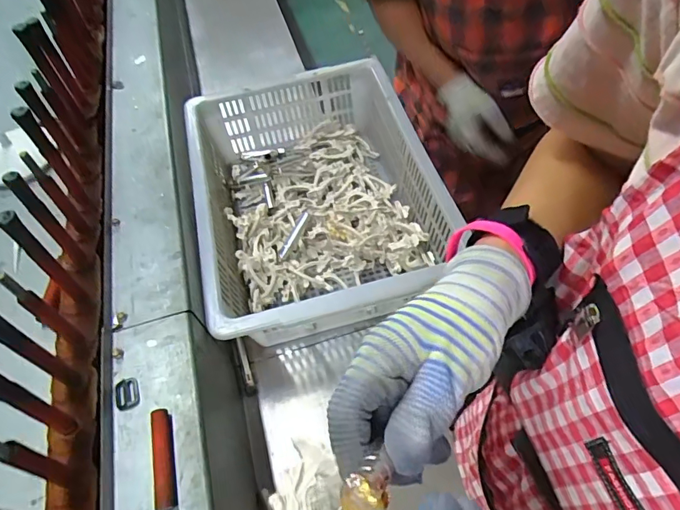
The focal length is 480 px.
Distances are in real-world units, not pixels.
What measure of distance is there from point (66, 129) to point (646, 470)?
0.723m

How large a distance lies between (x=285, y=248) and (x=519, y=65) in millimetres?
426

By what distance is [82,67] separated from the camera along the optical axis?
743 millimetres

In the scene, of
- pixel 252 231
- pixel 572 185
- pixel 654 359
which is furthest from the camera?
pixel 252 231

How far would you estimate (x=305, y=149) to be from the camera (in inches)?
36.57

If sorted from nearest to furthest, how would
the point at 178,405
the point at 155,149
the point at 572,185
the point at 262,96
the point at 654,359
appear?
the point at 654,359
the point at 572,185
the point at 178,405
the point at 155,149
the point at 262,96

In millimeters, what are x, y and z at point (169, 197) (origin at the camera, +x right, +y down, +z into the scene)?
(-233, -79, 651)

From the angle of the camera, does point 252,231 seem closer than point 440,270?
No

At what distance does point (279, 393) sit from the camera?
2.263 ft

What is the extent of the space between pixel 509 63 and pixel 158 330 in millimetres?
560

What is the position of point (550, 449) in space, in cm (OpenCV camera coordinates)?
(14.0, 12.9, 31.8)

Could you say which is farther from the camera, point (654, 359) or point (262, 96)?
point (262, 96)

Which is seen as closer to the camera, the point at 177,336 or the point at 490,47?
the point at 177,336

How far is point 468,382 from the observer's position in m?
0.243

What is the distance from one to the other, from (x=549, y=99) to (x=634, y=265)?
0.476 ft

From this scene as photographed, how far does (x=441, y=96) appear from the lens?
0.730m

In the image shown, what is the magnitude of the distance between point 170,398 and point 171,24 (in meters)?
0.864

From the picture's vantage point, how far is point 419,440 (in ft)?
0.739

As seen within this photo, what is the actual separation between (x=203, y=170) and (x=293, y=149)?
0.242 metres

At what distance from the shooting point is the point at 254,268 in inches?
29.36

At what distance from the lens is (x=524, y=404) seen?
33.9 cm

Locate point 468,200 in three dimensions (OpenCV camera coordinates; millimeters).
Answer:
(279, -117, 1037)

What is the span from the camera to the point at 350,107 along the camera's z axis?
91.2 centimetres
